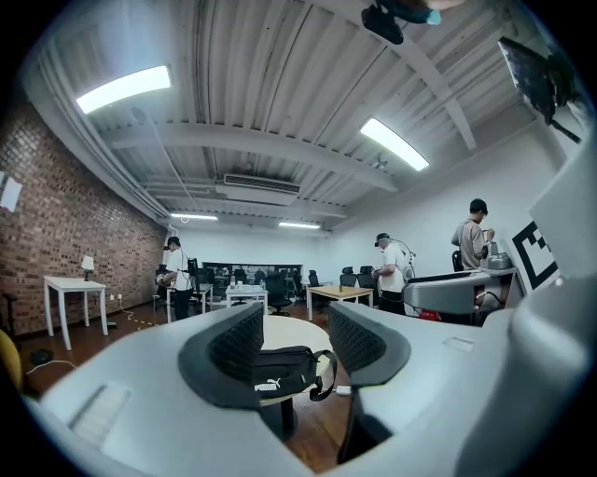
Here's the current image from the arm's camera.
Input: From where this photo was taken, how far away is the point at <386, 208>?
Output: 291.2 cm
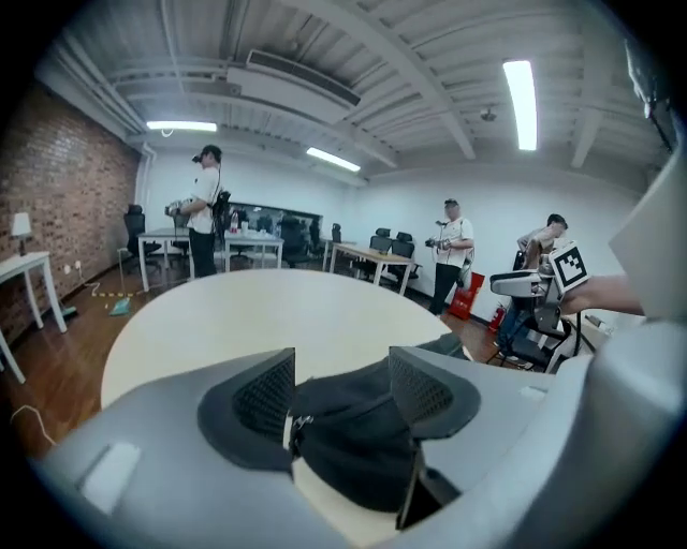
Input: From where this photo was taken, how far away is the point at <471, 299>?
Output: 206.2 cm
